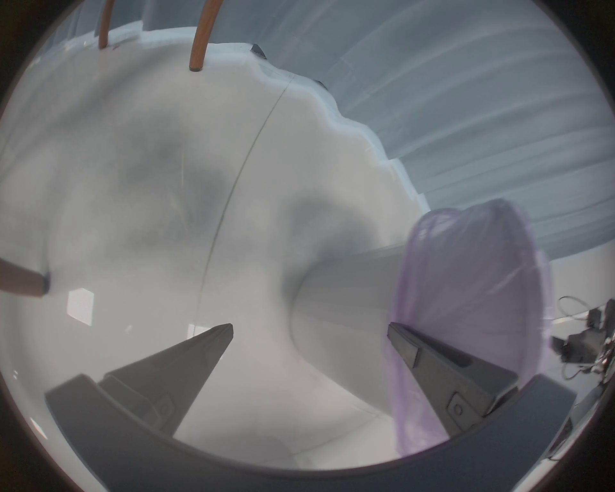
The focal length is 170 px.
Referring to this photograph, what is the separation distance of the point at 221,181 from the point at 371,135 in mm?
484

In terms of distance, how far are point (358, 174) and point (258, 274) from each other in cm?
32.2

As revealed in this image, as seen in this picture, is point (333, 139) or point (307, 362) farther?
point (333, 139)

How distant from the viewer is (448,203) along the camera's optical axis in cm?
55.9

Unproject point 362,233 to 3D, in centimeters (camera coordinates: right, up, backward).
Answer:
(11.6, 2.7, -34.1)

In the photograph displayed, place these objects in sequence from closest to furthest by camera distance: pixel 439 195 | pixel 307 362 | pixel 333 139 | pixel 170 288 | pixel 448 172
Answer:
pixel 170 288, pixel 307 362, pixel 333 139, pixel 448 172, pixel 439 195

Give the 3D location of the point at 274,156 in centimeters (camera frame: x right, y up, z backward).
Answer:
(-5.2, 14.0, -23.5)

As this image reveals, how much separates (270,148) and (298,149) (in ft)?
0.17

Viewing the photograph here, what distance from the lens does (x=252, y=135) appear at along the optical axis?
0.22 meters

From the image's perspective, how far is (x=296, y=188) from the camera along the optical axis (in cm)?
24.9

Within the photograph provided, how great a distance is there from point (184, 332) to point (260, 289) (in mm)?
100

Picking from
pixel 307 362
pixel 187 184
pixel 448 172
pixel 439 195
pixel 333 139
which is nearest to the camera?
pixel 187 184

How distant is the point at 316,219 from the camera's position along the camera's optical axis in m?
0.27

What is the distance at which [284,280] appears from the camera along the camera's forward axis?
0.22m

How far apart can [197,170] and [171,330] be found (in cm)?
18.7

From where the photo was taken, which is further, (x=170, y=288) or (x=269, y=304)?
(x=269, y=304)

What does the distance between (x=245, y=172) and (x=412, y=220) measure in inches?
21.68

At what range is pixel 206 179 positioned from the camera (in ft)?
0.59

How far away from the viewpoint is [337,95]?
1.022 ft

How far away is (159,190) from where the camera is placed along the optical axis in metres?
0.14

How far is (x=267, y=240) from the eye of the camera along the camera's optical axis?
211mm

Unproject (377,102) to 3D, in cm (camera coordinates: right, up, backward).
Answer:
(17.7, 36.5, -31.9)

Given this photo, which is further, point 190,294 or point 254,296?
point 254,296
